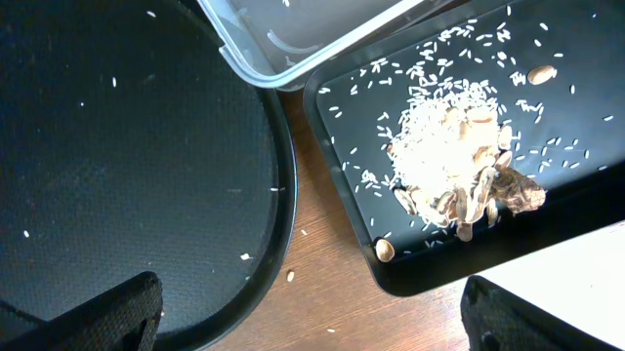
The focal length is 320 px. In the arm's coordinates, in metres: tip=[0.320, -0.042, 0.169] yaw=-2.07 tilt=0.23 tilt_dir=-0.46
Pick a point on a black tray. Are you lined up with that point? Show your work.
Black tray: at (582, 208)
Going straight down, the gripper lands at: (312, 173)
Gap right in the picture ~ 0.218 m
Gap up in the picture ~ -0.022 m
Picture right, in the arm's axes = (cos(yaw), sin(yaw)) = (cos(-2.07), sin(-2.07)) = (-0.479, -0.878)
Picture up, in the arm's axes = (-sin(yaw), cos(yaw)) = (0.878, -0.479)
Move = gap right * picture right + gap up * picture up = 0.218 * (-0.479, -0.878) + (-0.022) * (0.878, -0.479) = (-0.124, -0.181) m
New position = tip + move = (0.320, -0.042) + (-0.124, -0.181) = (0.196, -0.223) m
Length of the move = sqrt((-0.124)**2 + (-0.181)**2) = 0.219 m
Lined up (within 0.02 m)? 0.219 >= 0.02, so no
